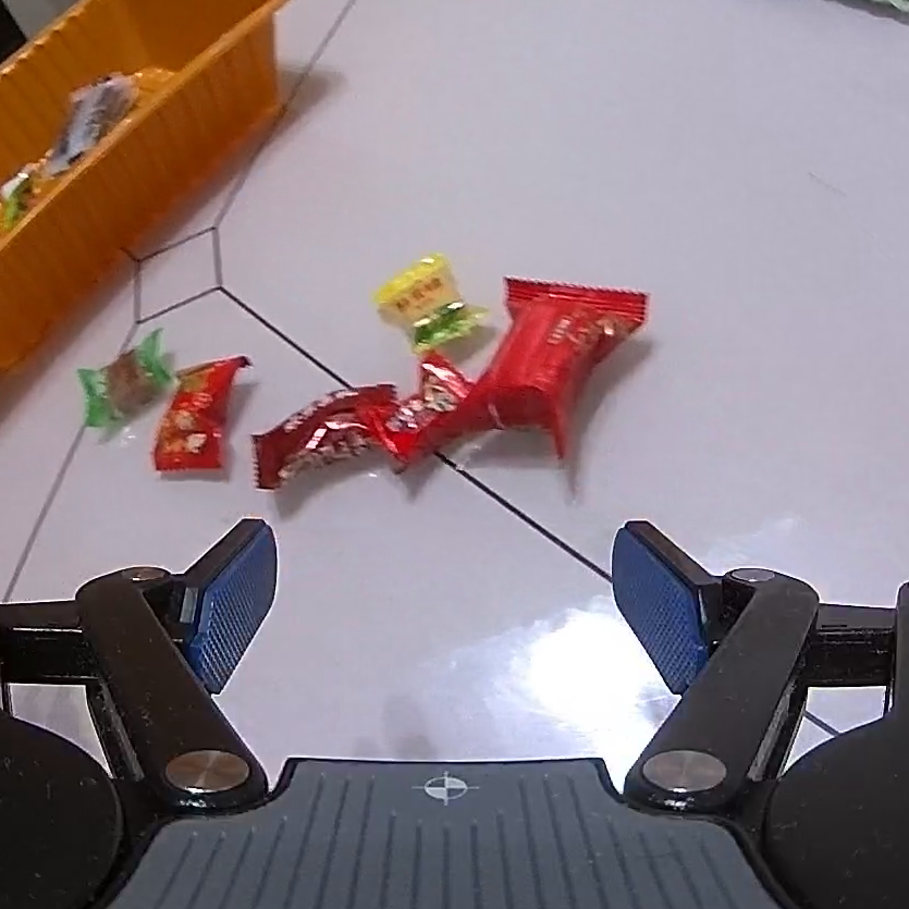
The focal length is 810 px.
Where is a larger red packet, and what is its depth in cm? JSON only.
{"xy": [555, 361], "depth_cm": 24.3}
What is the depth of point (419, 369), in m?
0.279
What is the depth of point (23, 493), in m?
0.318
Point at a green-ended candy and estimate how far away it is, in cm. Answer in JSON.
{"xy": [122, 380], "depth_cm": 31.8}
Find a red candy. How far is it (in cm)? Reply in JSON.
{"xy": [198, 415], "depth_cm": 29.0}
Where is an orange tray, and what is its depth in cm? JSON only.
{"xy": [186, 132], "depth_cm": 38.9}
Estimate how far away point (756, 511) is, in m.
0.230
